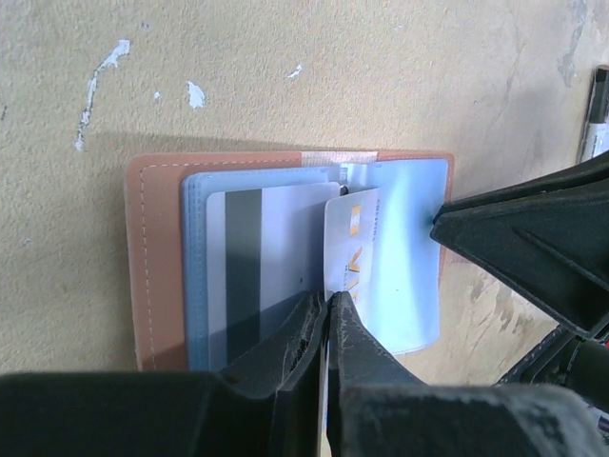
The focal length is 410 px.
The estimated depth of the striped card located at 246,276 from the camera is 13.6 centimetres.
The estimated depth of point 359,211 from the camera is 16.2 centimetres.
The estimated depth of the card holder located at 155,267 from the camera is 12.2 centimetres.
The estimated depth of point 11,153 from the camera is 10.2 centimetres.
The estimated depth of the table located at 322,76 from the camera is 14.7 centimetres.
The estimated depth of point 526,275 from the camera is 17.2 centimetres.
